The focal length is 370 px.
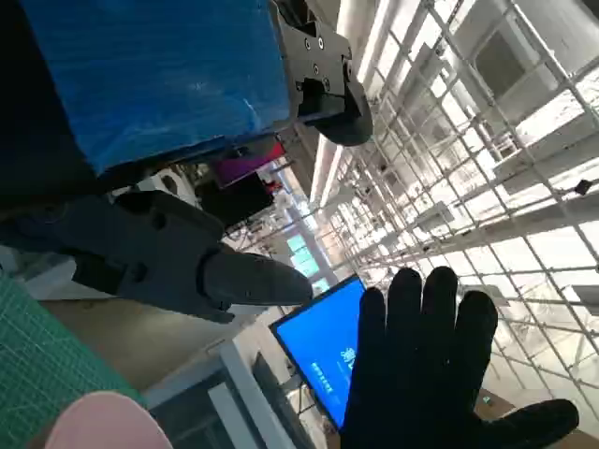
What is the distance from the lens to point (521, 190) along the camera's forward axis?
3129 mm

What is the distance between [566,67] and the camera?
223.1 centimetres

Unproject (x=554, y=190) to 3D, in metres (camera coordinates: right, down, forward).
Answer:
(1.959, -0.280, 2.778)

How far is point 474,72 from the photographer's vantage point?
2.922 meters

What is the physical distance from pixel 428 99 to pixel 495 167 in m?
0.992

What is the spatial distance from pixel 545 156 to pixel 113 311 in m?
3.031

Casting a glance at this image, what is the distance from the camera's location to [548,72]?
7.816 feet

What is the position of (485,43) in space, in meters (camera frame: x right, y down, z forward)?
(1.397, -1.371, 2.714)

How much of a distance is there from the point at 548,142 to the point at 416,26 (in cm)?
156.7

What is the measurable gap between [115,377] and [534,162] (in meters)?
3.208

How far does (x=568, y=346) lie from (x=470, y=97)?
2.532 meters

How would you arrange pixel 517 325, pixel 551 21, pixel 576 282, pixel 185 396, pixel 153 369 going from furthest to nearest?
pixel 517 325 > pixel 576 282 > pixel 551 21 > pixel 153 369 > pixel 185 396

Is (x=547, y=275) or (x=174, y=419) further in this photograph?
(x=547, y=275)

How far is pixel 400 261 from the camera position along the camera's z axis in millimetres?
5948

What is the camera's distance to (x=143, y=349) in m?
1.586

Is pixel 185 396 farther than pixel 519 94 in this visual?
No

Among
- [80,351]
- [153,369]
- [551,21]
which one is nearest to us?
[80,351]

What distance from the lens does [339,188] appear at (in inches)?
225.21

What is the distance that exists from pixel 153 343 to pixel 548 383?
423.2 centimetres

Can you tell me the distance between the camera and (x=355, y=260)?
18.865ft

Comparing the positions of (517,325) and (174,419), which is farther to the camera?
(517,325)

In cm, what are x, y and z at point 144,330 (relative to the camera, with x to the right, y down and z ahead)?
(-69.5, 47.0, 165.2)

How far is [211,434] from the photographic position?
1070 mm
